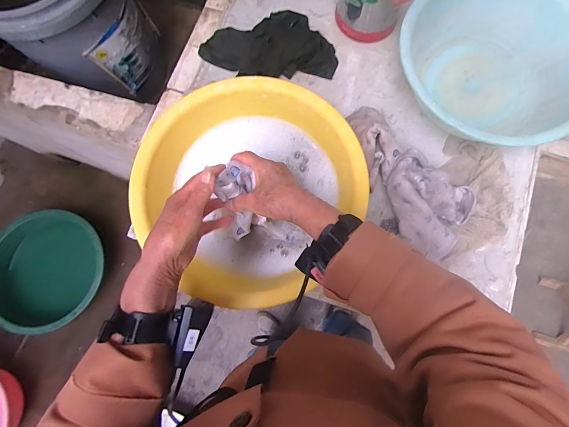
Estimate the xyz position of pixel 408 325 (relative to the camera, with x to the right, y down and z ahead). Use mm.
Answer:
(112, 101, 287)

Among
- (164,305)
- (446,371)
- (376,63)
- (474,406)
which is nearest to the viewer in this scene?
(474,406)

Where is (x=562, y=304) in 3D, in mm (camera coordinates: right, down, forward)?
(1032, 335, 1134)

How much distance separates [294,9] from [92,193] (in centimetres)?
116.7

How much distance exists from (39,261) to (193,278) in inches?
43.37

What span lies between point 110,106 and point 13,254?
88.4cm

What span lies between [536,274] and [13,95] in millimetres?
1702

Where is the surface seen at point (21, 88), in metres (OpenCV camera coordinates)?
(-0.546, -0.263, 0.710)

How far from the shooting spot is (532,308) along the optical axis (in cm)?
120.7

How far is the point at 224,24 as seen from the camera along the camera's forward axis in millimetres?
669

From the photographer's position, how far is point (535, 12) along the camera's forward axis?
560 mm

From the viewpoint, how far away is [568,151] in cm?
119.8

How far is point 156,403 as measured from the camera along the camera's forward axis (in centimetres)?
34.1

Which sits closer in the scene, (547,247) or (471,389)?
(471,389)

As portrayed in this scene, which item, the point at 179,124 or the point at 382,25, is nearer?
the point at 179,124

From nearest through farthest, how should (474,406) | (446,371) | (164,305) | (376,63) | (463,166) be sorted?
(474,406) → (446,371) → (164,305) → (463,166) → (376,63)

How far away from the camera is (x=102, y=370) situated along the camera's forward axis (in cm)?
31.5

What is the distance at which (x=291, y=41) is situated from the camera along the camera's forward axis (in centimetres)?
61.2

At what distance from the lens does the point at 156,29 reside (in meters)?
0.94

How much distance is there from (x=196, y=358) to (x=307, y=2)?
1.20 meters

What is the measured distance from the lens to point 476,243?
53.9 cm

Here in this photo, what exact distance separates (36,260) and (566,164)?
6.786 feet

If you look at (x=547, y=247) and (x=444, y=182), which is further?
(x=547, y=247)
